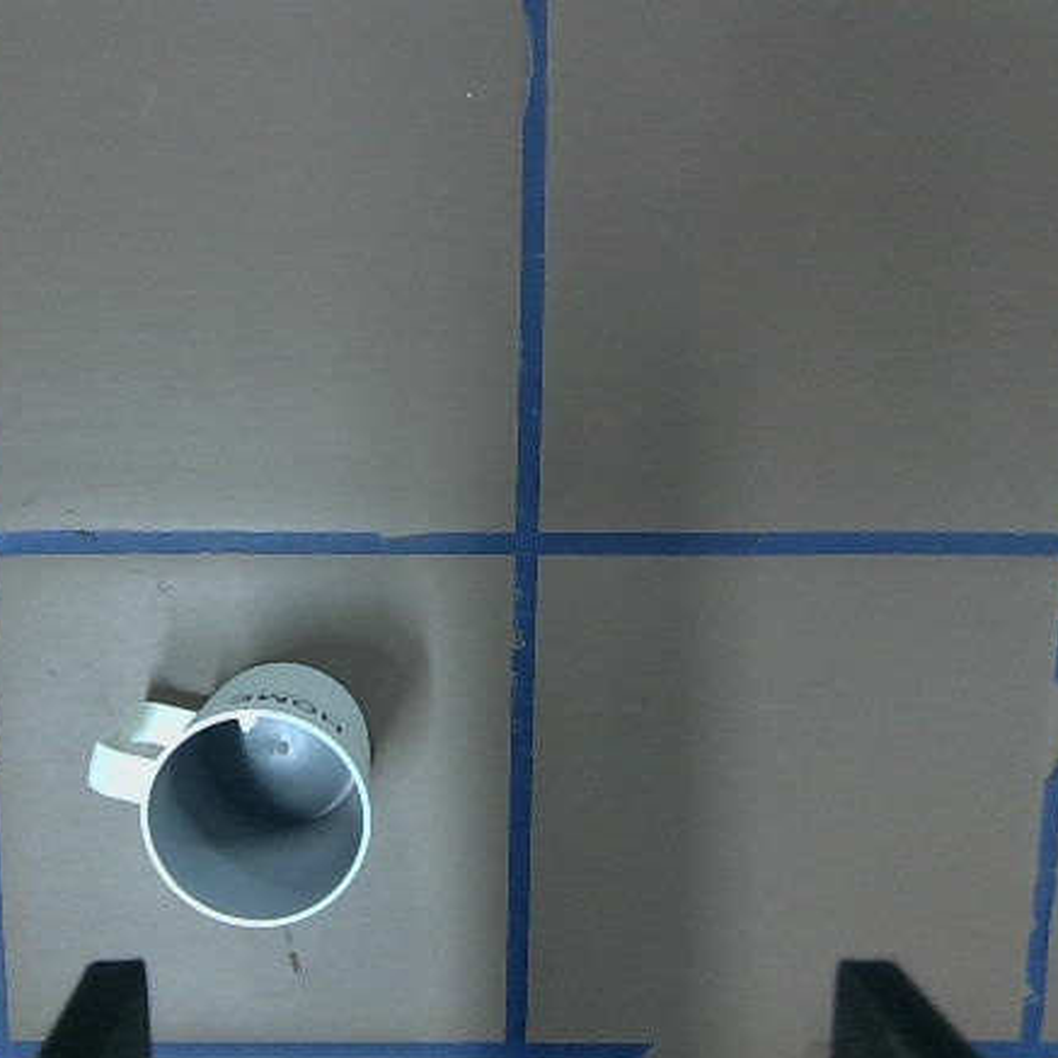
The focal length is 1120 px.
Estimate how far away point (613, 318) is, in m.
0.477
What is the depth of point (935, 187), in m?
0.469
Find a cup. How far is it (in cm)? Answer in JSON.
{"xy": [248, 785], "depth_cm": 50.7}
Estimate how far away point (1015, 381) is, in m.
0.480
